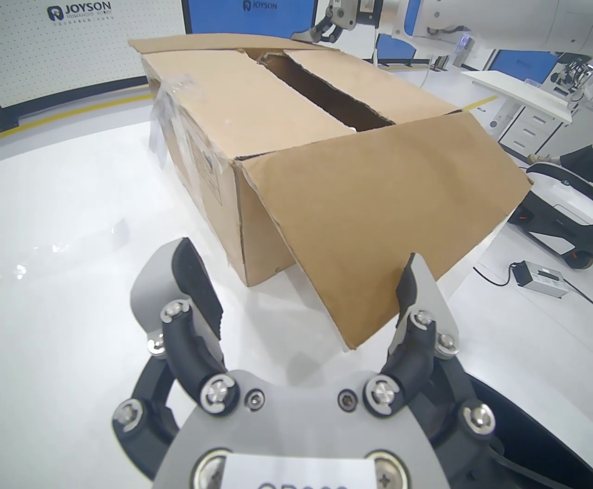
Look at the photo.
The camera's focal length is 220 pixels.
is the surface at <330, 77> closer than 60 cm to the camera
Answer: yes
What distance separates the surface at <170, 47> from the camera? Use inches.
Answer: 9.4 in
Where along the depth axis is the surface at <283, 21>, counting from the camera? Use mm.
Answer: 2193 mm
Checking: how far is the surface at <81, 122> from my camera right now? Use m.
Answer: 1.456 m
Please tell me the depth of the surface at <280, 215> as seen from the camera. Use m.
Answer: 0.126 m
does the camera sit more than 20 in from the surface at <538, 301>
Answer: yes
